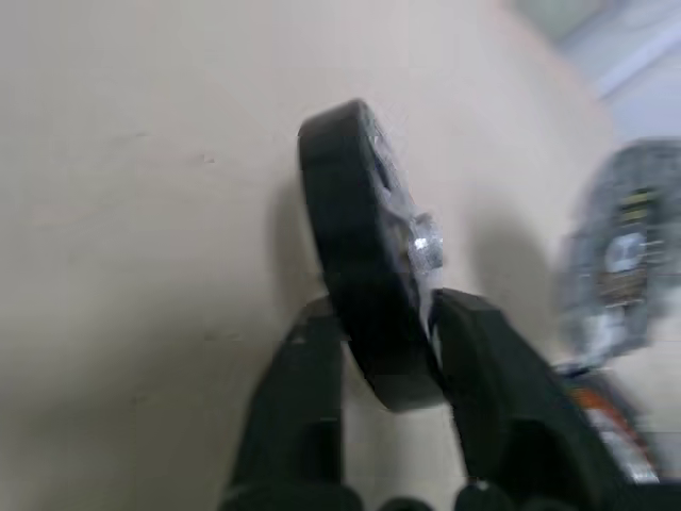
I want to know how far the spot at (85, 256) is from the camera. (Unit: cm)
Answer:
Around 9.1 cm.
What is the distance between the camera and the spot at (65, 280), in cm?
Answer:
Depth: 8.6 cm.
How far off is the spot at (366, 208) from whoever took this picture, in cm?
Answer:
About 8.3 cm.
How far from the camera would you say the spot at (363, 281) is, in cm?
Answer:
8.3 cm from the camera.
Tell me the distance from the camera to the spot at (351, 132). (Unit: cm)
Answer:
I'd estimate 9.1 cm.
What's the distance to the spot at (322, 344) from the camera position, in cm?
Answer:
Approximately 7.6 cm.
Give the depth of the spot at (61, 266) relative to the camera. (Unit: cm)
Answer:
8.7 cm.
